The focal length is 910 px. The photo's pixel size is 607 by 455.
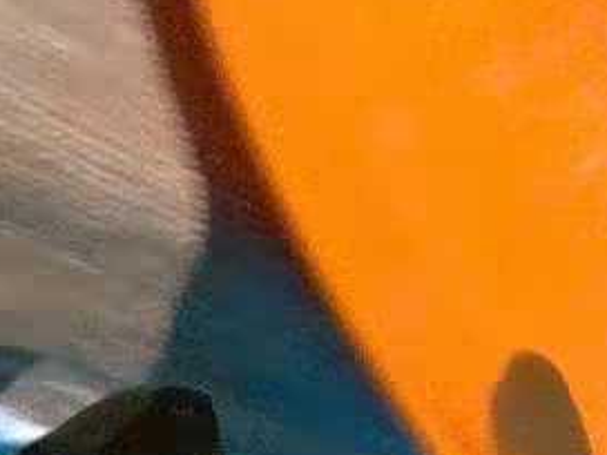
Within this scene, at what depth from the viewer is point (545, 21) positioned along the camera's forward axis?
193mm

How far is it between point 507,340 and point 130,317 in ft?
0.179

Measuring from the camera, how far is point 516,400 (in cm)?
12.7

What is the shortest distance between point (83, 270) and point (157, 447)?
4.1 centimetres

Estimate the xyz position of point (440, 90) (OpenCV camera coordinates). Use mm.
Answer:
(23, -23, 154)

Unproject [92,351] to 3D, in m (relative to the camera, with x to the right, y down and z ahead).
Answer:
(-0.030, 0.018, 0.136)

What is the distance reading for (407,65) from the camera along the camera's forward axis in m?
0.148

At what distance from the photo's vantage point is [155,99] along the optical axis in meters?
0.115

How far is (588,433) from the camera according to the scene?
5.39 inches

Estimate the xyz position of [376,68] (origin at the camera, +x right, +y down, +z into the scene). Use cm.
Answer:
(1.1, -2.4, 14.0)

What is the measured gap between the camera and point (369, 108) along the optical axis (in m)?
0.134

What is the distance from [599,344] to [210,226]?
76 millimetres

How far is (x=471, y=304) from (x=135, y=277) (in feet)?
0.155

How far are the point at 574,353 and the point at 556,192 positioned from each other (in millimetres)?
36

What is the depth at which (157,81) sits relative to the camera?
0.116m

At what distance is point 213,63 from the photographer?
0.364 feet

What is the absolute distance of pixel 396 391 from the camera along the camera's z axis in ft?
0.329
